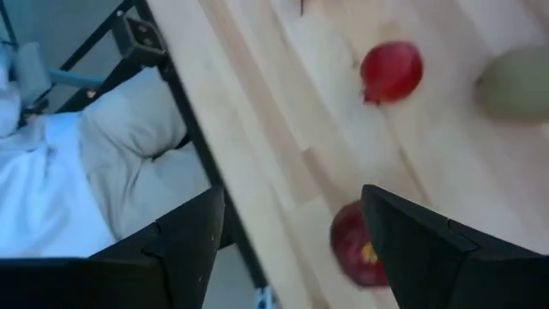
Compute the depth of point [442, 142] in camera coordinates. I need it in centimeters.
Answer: 23.3
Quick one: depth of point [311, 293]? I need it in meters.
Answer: 0.285
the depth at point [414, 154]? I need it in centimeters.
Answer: 24.2
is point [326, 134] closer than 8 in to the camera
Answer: No
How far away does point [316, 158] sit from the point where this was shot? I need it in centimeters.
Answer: 27.8
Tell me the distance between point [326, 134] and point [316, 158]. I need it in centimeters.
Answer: 2.6
